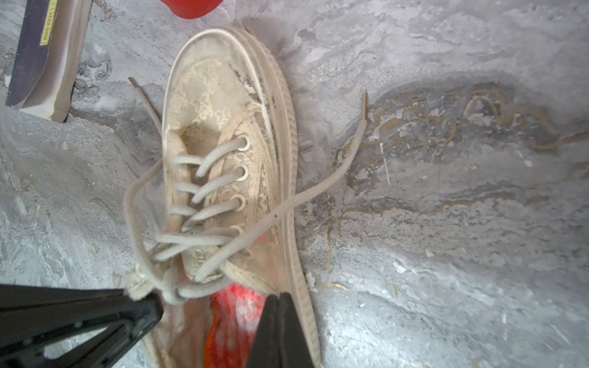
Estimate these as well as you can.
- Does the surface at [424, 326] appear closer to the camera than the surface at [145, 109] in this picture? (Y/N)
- Y
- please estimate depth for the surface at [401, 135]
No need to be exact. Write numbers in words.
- sixteen centimetres
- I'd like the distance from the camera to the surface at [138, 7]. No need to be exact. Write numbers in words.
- twenty-three centimetres
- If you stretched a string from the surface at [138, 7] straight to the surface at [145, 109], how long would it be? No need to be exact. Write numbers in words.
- eleven centimetres
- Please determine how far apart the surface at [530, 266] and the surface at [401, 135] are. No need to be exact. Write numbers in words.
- ten centimetres
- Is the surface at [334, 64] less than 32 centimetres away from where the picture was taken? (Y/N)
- Y
